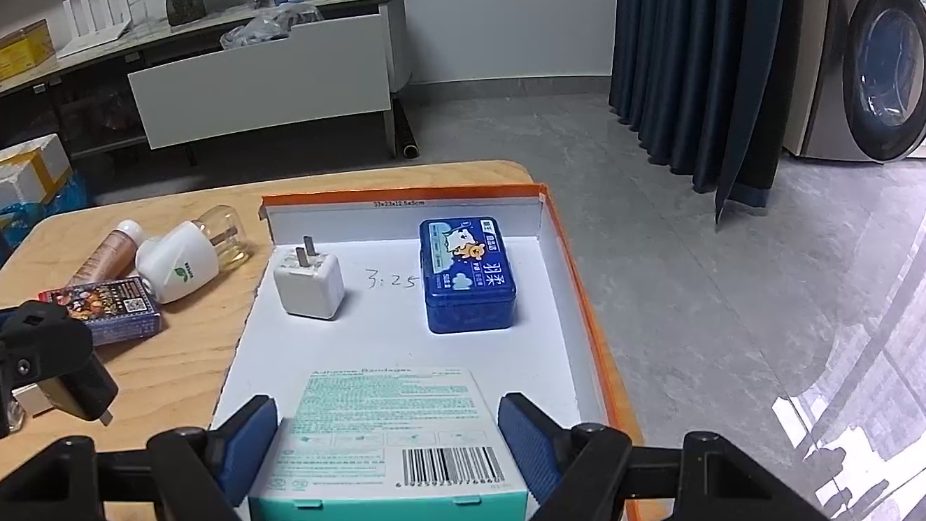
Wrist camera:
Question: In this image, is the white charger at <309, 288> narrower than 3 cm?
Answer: No

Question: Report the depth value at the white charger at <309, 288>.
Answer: ~35.5 cm

